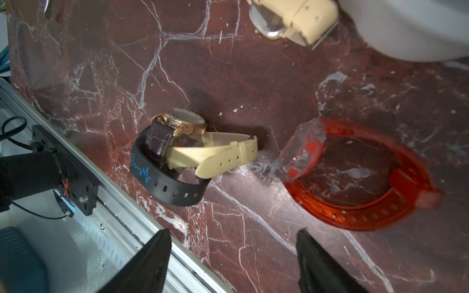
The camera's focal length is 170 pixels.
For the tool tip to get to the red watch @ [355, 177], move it 8.8 centimeters to the right, 1.6 centimeters up and 3.3 centimeters forward.
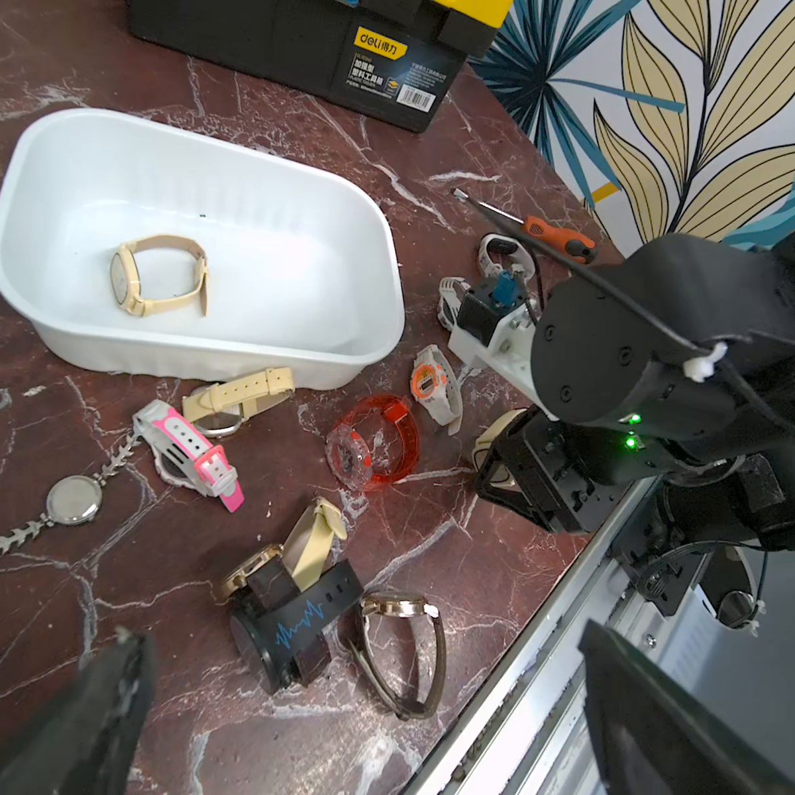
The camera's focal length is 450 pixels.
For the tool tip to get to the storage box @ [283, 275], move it 7.0 centimeters to the left, 0.3 centimeters up and 31.6 centimeters forward.
